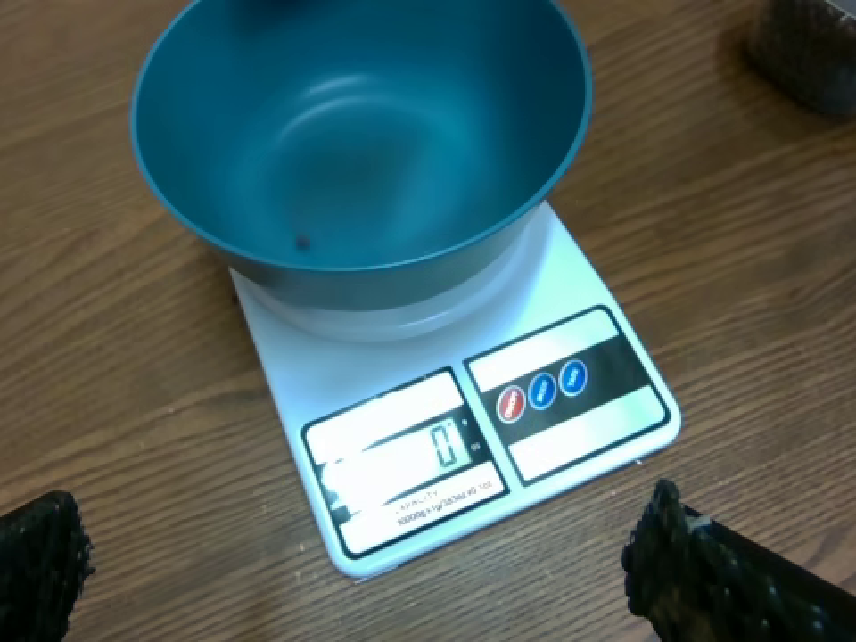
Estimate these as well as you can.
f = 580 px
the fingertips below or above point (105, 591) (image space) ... above
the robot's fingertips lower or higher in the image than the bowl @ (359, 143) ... lower
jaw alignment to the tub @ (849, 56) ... 23.0 cm right / 6.6 cm up
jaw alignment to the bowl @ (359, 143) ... 0.5 cm left / 2.6 cm up
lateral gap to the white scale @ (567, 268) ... 8.8 cm right
